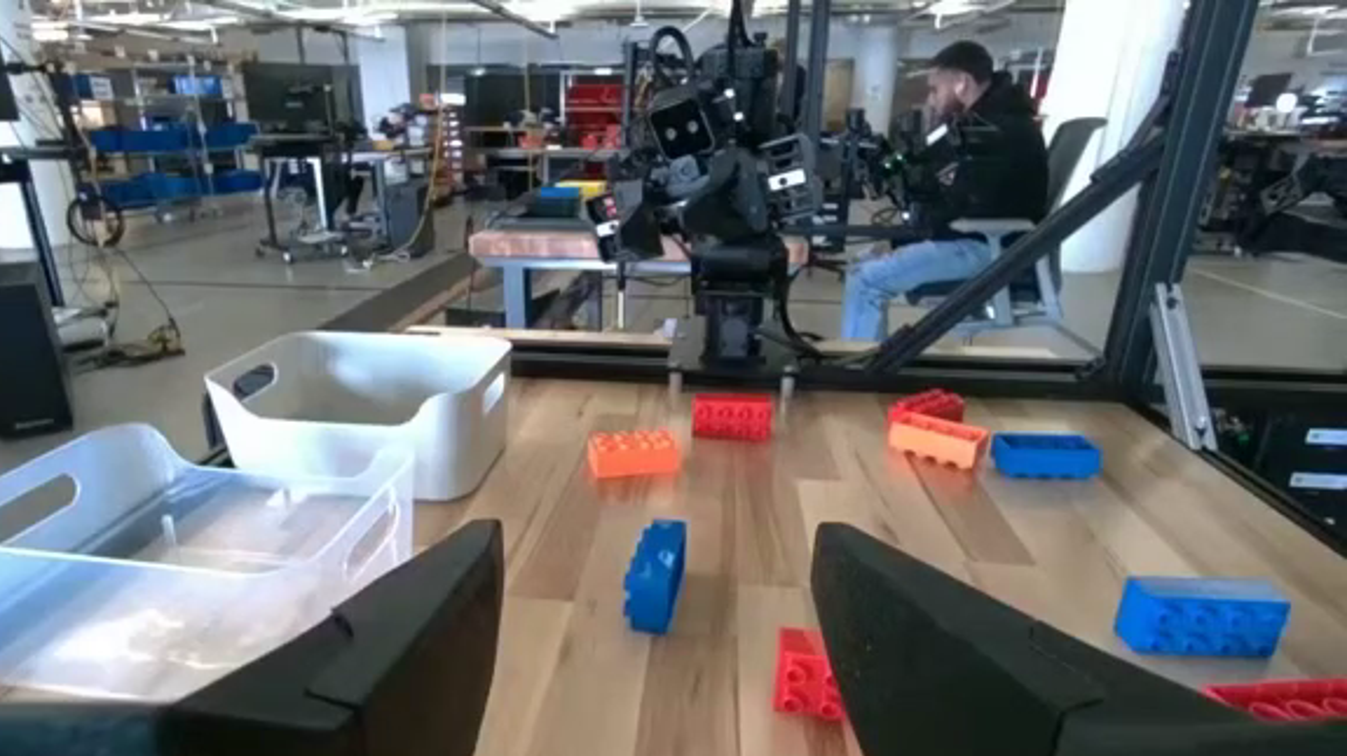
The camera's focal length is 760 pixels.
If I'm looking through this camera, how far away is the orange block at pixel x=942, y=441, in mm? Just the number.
561

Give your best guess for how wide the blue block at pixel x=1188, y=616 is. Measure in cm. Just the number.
3.5

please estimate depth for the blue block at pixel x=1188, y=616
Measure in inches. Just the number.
13.9

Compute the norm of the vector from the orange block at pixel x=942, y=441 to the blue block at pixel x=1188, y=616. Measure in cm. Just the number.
22.3

